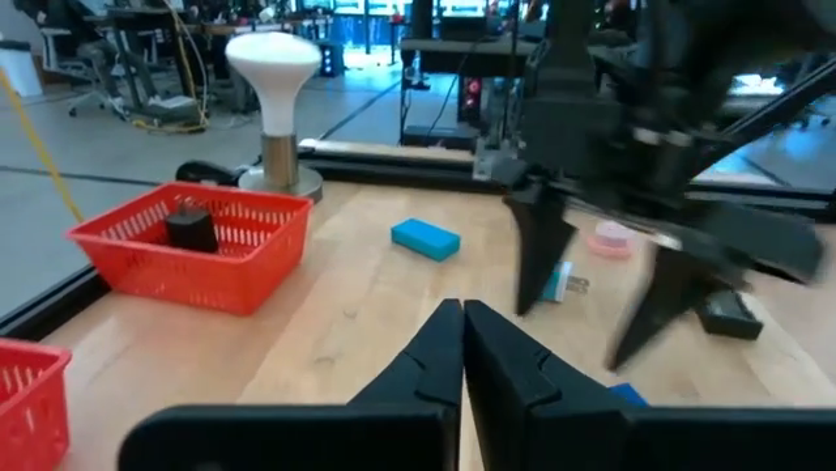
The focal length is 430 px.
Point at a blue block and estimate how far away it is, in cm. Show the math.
Location: (416, 234)
Edge pixels: (393, 226), (456, 251)
Size in the image = √((456 - 393)² + (251 - 226)²) = 68 px
Physical size ≈ 6.7 cm
Distance from the camera = focal length × physical size / size in the image = 430 × 6.7 / 68 = 42.4 cm
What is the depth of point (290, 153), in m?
0.482
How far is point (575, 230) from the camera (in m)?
0.291
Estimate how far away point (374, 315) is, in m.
0.324
